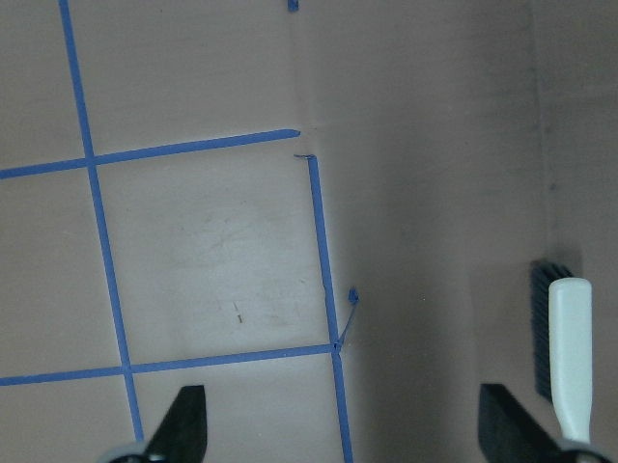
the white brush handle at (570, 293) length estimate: 163 mm.
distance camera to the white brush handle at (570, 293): 424 mm.
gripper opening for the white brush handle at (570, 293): 37 mm.
